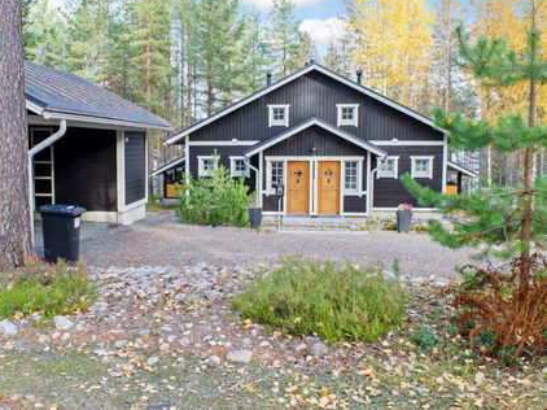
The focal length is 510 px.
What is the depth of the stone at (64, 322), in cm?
557.0
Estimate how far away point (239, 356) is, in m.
4.766
